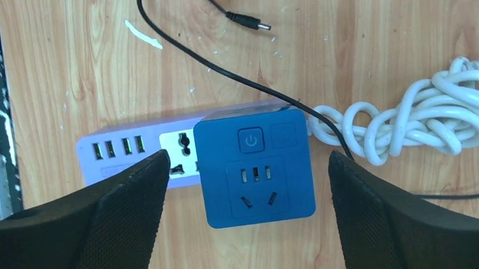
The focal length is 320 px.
Looking at this photo, which side of the blue cube socket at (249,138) holds the purple power strip, right or left? Format: JSON
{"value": "left"}

After a horizontal flip of the image, would the blue cube socket sit on the left side of the purple power strip? Format: JSON
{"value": "yes"}

